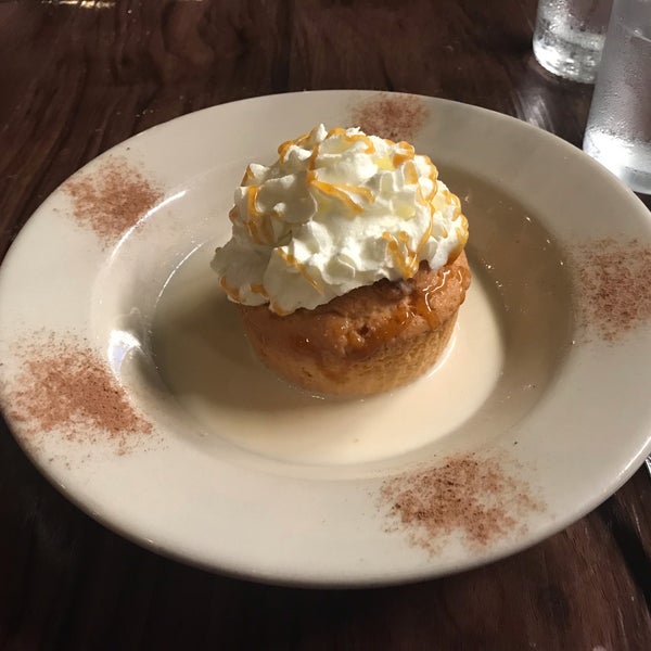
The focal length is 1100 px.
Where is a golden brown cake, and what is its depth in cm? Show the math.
Location: (346, 262)
Edge pixels: (320, 125), (366, 394)
Apparent span = √((366 - 320)² + (394 - 125)²) = 273 px
True span ≈ 9.8 cm
Distance from the camera = focal length × true span / apparent span = 1100 × 9.8 / 273 = 39.5 cm
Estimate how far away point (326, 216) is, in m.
0.39
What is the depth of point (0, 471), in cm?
38.3
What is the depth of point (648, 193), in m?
0.48
